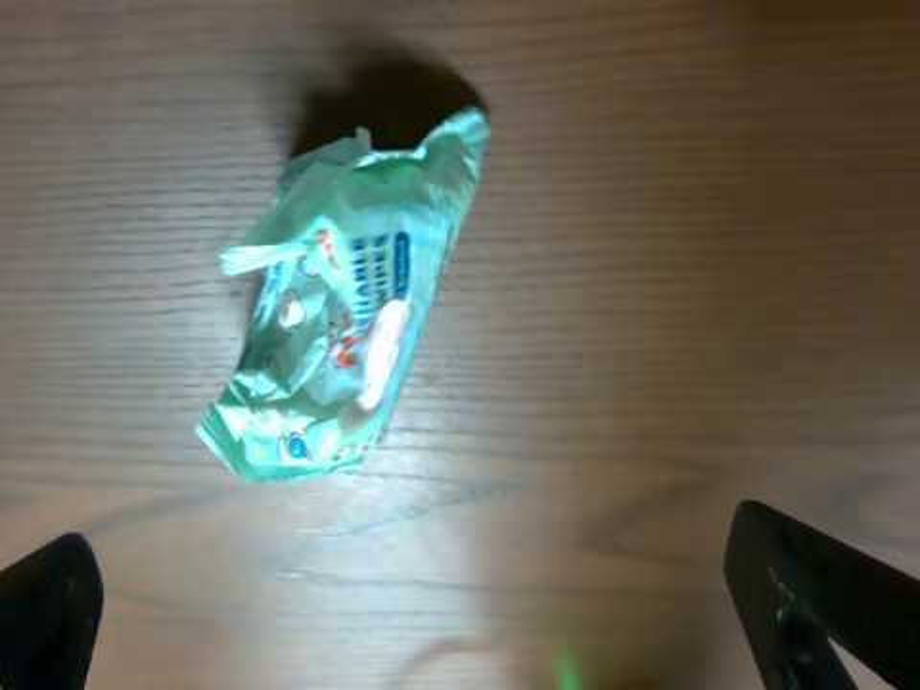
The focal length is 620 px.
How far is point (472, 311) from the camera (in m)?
0.209
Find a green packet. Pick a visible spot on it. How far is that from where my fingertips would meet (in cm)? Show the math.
Where the fingertips would meet: pixel (391, 570), depth ≈ 9.5 cm
Green packet: pixel (353, 240), depth ≈ 14.8 cm
Ahead = object depth − fingertip depth = 14.8 − 9.5 = 5.3 cm
Right of the fingertips ≈ -0.9 cm
Down from the fingertips ≈ -5.9 cm
Distance = √(ahead² + right² + down²) = √(5.3² + (-0.9)² + (-5.9)²) = 8.0 cm
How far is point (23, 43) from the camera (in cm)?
16.4
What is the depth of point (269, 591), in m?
0.279
